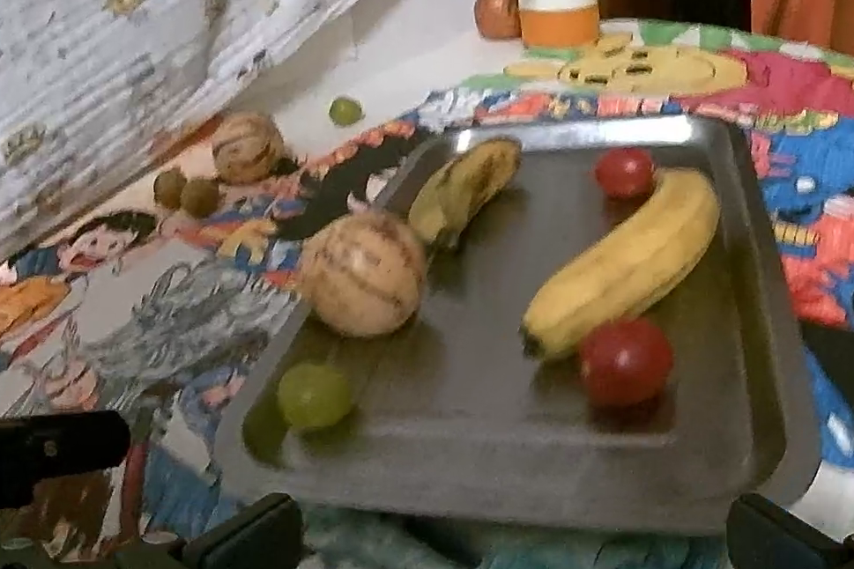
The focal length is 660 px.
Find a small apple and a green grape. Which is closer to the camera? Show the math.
Small apple: pixel (497, 11), depth ≈ 62.7 cm
Green grape: pixel (315, 395), depth ≈ 22.4 cm
Depths: 22.4 < 62.7
Closer: green grape
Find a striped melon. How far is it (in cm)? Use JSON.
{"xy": [366, 277], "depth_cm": 24.1}
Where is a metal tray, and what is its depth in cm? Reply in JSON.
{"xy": [757, 298], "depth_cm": 23.9}
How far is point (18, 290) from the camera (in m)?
0.348
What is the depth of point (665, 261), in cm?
24.3
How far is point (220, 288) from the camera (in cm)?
31.6
